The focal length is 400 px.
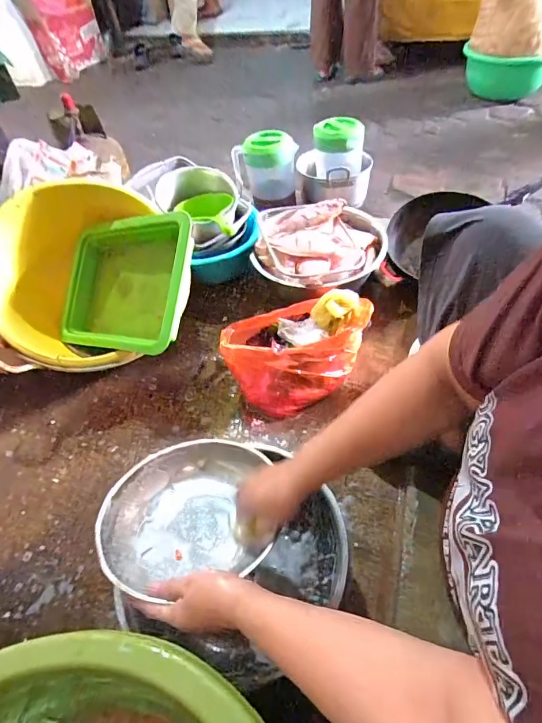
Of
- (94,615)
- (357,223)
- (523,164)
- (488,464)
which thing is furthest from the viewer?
(523,164)

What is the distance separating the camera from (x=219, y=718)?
0.337 metres

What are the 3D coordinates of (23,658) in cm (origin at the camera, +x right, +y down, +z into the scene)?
(-23.4, 28.6, 38.1)

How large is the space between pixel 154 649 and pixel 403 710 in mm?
244

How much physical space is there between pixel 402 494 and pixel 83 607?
1.907ft

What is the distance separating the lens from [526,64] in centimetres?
168.3

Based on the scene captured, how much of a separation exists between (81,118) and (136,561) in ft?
4.970

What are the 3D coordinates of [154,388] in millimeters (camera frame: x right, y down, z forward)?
(-272, 72, 955)

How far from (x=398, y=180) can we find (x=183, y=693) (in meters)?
1.547

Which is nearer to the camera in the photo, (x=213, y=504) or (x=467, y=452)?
(x=467, y=452)

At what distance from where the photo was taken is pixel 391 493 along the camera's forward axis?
716 millimetres

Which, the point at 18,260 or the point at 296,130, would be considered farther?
the point at 296,130

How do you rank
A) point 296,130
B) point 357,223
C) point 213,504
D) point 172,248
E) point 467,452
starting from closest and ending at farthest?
point 467,452
point 213,504
point 172,248
point 357,223
point 296,130

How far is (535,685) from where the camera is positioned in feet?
0.570

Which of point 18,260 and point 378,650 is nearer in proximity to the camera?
point 378,650

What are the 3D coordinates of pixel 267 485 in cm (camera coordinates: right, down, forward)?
(-0.2, 15.7, 48.5)

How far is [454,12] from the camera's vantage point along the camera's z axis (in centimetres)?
189.6

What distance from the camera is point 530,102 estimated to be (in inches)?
68.83

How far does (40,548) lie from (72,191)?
745 mm

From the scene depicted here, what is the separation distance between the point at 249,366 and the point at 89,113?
48.51 inches

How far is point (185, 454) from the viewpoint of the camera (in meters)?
0.633

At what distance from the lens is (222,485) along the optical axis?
0.613 meters

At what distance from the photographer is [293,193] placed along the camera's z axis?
136.2 cm
